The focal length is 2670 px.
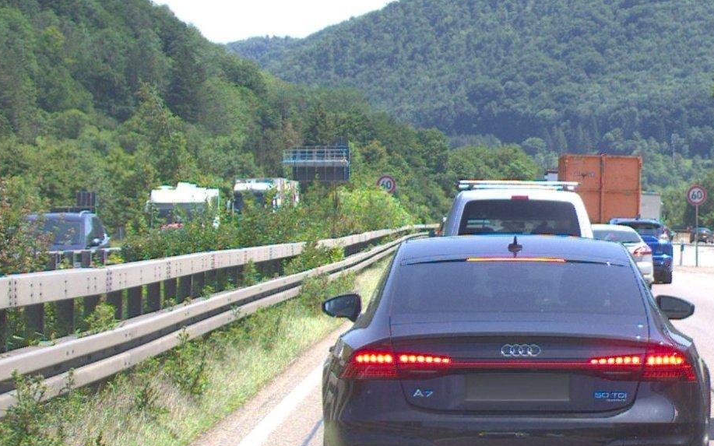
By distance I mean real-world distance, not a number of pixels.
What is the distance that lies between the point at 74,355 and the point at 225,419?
322 cm

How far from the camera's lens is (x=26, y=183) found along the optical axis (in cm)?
2245

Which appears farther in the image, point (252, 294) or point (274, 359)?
point (252, 294)

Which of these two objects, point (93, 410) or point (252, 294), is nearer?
point (93, 410)

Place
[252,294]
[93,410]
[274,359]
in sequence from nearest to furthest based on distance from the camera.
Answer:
[93,410]
[274,359]
[252,294]

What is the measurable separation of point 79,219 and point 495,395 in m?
10.8

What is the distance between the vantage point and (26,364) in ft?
46.8

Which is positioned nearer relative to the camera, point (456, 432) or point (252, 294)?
point (456, 432)

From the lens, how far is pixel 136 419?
1633 centimetres

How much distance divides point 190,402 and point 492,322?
274 inches

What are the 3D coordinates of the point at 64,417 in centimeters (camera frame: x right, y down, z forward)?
(-141, 93, 1292)

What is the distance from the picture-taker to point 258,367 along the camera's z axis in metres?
23.1

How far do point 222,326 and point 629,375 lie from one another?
41.8 feet

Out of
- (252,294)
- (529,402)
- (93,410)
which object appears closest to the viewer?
(529,402)

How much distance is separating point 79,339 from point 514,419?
22.8 ft

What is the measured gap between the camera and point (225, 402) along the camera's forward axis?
19.7 meters

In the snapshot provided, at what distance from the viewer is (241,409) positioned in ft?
64.9

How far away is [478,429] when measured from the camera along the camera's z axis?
11.8 metres

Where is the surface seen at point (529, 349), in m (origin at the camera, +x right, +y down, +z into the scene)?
(0.76, 0.55, 11.76)

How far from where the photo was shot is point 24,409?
556 inches

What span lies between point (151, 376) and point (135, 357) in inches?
38.1

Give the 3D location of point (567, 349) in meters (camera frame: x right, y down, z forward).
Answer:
(0.92, 0.55, 11.72)

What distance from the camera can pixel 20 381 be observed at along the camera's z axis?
14016mm
